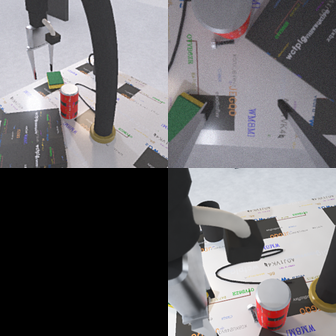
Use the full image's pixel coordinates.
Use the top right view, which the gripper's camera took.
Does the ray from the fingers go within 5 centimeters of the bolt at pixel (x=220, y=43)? No
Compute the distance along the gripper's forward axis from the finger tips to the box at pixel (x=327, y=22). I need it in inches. I'd say 4.3 inches.
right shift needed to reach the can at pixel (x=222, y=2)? No
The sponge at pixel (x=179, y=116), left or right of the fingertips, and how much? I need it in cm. Probably 12.6 centimeters to the left.
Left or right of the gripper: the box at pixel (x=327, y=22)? Pretty sure it's right.
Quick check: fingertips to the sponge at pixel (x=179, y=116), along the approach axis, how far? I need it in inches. 4.6 inches.
